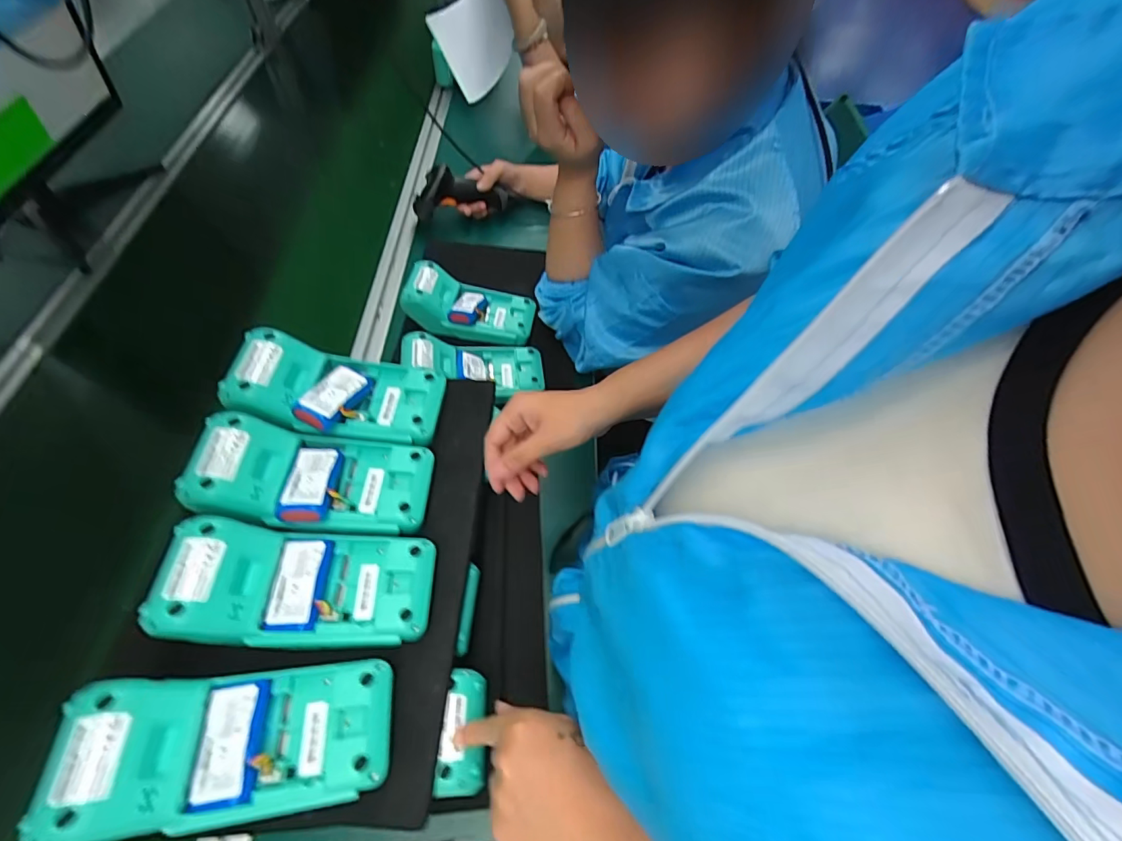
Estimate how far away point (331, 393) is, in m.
0.416
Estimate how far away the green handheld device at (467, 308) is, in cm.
67.4
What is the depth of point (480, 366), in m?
0.595
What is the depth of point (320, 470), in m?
0.378
